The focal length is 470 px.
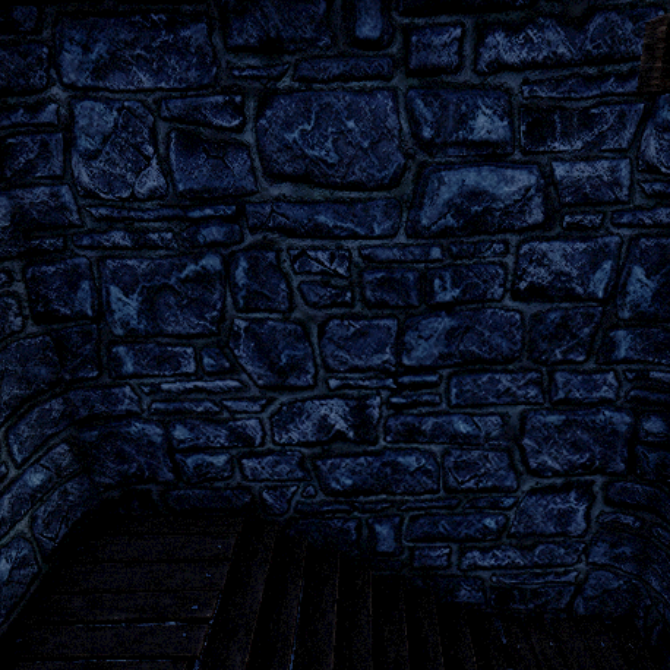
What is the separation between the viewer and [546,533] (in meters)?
5.19

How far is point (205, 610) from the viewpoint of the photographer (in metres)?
4.18

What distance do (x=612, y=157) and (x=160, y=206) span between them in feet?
12.4

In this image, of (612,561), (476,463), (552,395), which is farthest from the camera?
(612,561)

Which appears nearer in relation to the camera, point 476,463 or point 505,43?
point 505,43

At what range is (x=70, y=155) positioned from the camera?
3.88 m

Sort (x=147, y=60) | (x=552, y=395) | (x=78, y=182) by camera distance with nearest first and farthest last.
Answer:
1. (x=147, y=60)
2. (x=78, y=182)
3. (x=552, y=395)

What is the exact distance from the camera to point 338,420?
15.6 feet

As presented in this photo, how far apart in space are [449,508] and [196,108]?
4.58m

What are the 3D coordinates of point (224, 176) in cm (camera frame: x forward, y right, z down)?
(386, -92, -134)

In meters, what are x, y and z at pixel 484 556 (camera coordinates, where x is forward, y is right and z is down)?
(5.37, 1.68, 2.44)

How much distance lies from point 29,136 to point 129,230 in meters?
1.04

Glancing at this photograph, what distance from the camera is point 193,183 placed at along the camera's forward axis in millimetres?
3906

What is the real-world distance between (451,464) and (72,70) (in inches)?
192

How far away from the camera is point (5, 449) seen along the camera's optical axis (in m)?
4.10

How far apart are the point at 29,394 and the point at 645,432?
5784 millimetres

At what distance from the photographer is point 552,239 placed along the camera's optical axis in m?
3.89

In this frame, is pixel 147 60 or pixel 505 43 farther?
pixel 147 60

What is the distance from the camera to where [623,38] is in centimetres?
325

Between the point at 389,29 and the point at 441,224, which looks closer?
the point at 389,29

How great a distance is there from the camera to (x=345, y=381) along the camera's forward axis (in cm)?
458

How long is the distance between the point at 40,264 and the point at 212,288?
1501 millimetres

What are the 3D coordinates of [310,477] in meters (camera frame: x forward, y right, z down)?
(5.08, -0.24, 1.48)
